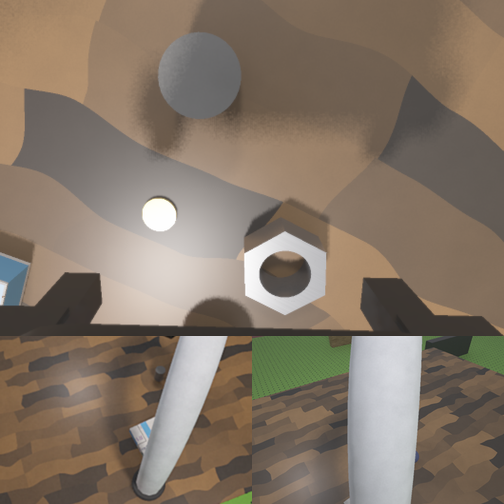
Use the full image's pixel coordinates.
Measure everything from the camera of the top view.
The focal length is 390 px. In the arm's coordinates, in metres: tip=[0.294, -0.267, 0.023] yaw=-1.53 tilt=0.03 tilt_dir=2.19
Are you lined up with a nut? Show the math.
Nut: pixel (290, 286)
Where the gripper would land: (233, 219)
Gap right in the image: about 0.030 m
Gap up in the image: about -0.032 m
Image right, in the arm's axes = (cos(yaw), sin(yaw)) = (cos(-1.53), sin(-1.53)) = (0.041, -0.999)
Image up, in the arm's axes = (-sin(yaw), cos(yaw)) = (0.999, 0.041)
Move = gap right * image right + gap up * image up = 0.030 * (0.041, -0.999) + (-0.032) * (0.999, 0.041) = (-0.031, -0.031) m
Target = tip + move = (0.294, -0.267) + (-0.031, -0.031) = (0.263, -0.298) m
Length of the move = sqrt((-0.031)^2 + (-0.031)^2) = 0.044 m
Lined up (within 0.02 m)? 0.044 >= 0.02, so no
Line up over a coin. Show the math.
Coin: pixel (159, 214)
Where the gripper would land: (233, 219)
Gap right in the image: about -0.039 m
Gap up in the image: about 0.002 m
Image right, in the arm's axes = (cos(yaw), sin(yaw)) = (cos(-1.53), sin(-1.53)) = (0.041, -0.999)
Image up, in the arm's axes = (-sin(yaw), cos(yaw)) = (0.999, 0.041)
Move = gap right * image right + gap up * image up = -0.039 * (0.041, -0.999) + 0.002 * (0.999, 0.041) = (0.000, 0.039) m
Target = tip + move = (0.294, -0.267) + (0.000, 0.039) = (0.294, -0.228) m
Length of the move = sqrt(0.000^2 + 0.039^2) = 0.039 m
Already lined up (within 0.02 m)? 0.039 >= 0.02, so no
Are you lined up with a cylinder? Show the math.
Cylinder: pixel (199, 75)
Where the gripper would land: (233, 219)
Gap right in the image: about -0.012 m
Gap up in the image: about 0.072 m
Image right, in the arm's axes = (cos(yaw), sin(yaw)) = (cos(-1.53), sin(-1.53)) = (0.041, -0.999)
Image up, in the arm's axes = (-sin(yaw), cos(yaw)) = (0.999, 0.041)
Move = gap right * image right + gap up * image up = -0.012 * (0.041, -0.999) + 0.072 * (0.999, 0.041) = (0.071, 0.015) m
Target = tip + move = (0.294, -0.267) + (0.071, 0.015) = (0.365, -0.252) m
Length of the move = sqrt(0.071^2 + 0.015^2) = 0.073 m
Lined up (within 0.02 m)? 0.073 >= 0.02, so no
